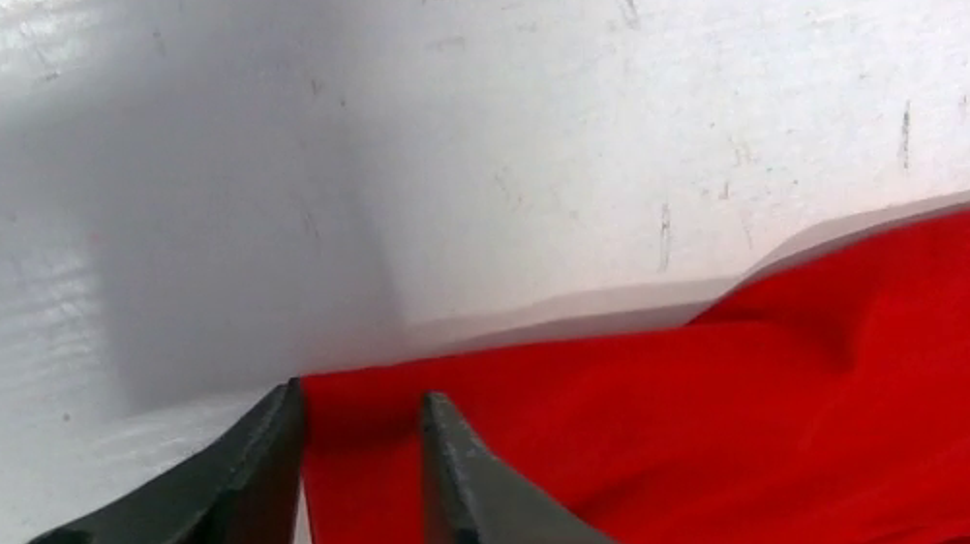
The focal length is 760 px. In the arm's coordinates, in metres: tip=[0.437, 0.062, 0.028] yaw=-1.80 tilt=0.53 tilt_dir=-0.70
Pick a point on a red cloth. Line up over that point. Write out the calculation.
Red cloth: at (829, 409)
Going straight down, the gripper lands at: (345, 373)
Gap right in the image ≈ 0.123 m
Gap up in the image ≈ -0.021 m
Image right, in the arm's axes = (cos(yaw), sin(yaw)) = (cos(-1.80), sin(-1.80)) = (-0.227, -0.974)
Image up, in the arm's axes = (-sin(yaw), cos(yaw)) = (0.974, -0.227)
Move = gap right × image right + gap up × image up = 0.123 × (-0.227, -0.974) + (-0.021) × (0.974, -0.227) = (-0.048, -0.115) m
Target = tip + move = (0.437, 0.062) + (-0.048, -0.115) = (0.389, -0.053) m
Distance to move = √((-0.048)² + (-0.115)²) = 0.125 m
Lined up before the move (within 0.02 m)? 0.125 ≥ 0.02, so no
